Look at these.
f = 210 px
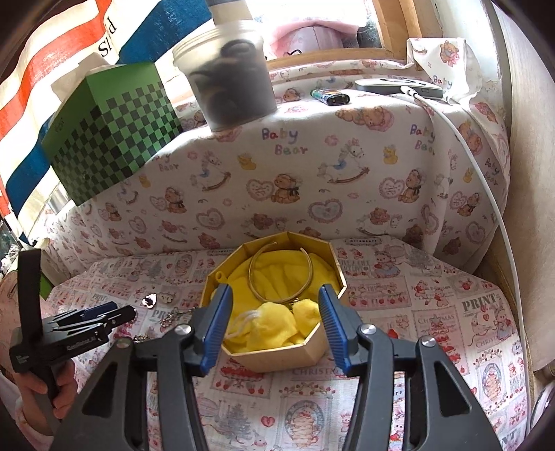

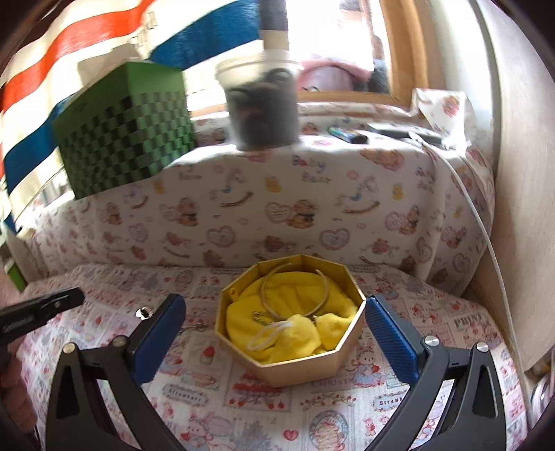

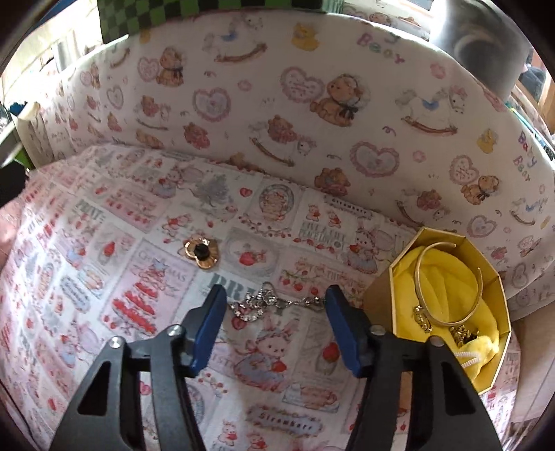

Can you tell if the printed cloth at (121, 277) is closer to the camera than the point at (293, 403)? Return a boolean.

False

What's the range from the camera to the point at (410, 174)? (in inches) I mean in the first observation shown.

6.7 inches.

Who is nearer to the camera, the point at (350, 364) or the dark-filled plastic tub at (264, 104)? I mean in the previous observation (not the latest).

The point at (350, 364).

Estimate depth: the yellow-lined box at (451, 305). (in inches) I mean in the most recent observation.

4.3 inches.

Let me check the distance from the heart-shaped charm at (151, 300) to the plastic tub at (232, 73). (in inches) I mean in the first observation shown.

10.8 inches.

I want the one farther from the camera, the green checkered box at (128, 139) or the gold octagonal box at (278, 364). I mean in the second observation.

The green checkered box.

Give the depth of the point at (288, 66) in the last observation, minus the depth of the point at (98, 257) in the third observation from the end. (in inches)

-10.1 inches.

